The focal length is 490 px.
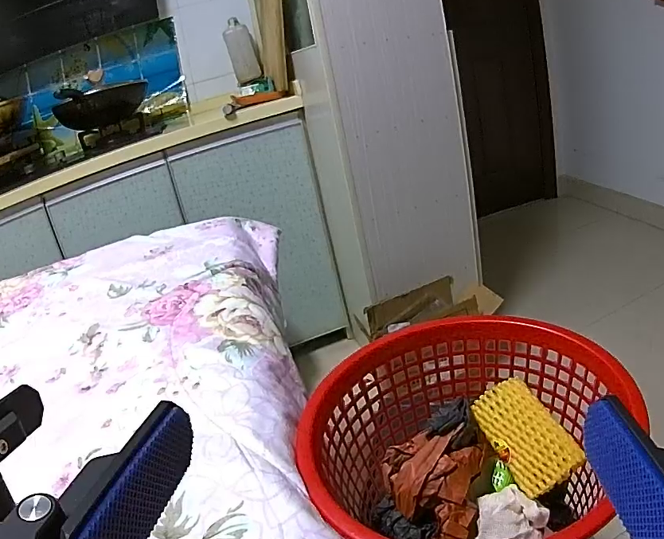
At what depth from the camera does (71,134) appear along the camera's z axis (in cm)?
156.7

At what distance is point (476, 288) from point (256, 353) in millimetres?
985

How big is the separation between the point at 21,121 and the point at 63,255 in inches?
21.30

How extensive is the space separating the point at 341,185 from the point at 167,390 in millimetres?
890

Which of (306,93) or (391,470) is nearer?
(391,470)

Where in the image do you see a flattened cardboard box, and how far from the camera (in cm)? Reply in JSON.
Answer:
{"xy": [424, 298], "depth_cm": 123.8}

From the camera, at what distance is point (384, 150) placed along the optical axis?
1.09m

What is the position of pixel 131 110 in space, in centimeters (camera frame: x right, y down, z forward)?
(-63.5, -49.0, 138.6)

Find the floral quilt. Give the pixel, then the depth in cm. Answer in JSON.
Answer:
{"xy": [137, 322], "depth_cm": 40.8}

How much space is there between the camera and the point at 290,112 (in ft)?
4.11

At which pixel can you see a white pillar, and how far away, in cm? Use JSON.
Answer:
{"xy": [384, 67], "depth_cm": 101.6}

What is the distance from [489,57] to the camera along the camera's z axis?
6.541 ft

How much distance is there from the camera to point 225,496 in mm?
221

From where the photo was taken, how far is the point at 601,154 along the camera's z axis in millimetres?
2002

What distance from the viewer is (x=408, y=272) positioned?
122.4 cm

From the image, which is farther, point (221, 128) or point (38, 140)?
point (38, 140)

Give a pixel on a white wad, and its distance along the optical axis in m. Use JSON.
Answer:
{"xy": [509, 515], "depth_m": 0.256}

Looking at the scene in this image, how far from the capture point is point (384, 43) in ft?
3.27

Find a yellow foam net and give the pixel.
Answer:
[525, 436]

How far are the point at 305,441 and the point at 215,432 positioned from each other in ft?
0.17

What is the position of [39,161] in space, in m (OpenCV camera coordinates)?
(-0.974, -0.350, 1.381)

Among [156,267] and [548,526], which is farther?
[156,267]

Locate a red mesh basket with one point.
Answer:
[360, 409]
